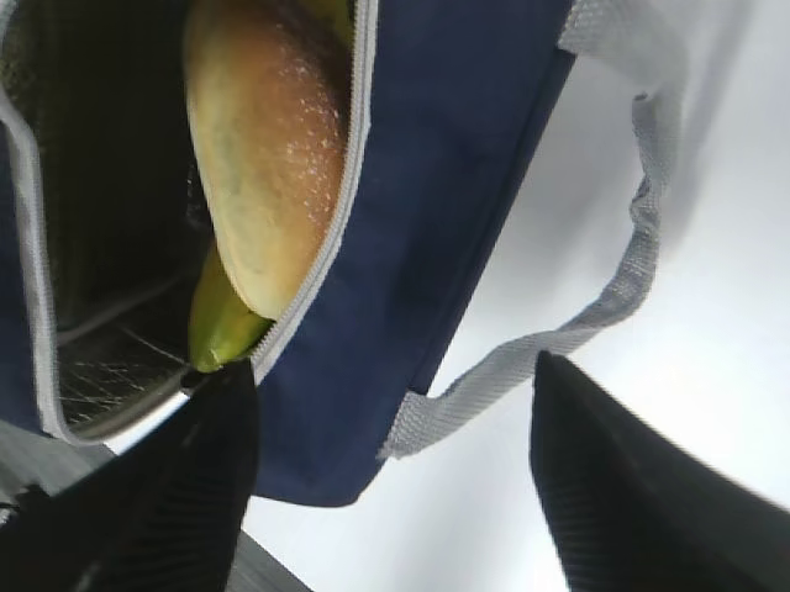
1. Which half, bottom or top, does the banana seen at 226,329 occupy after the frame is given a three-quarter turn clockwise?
bottom
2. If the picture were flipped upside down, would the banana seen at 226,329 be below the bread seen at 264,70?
no
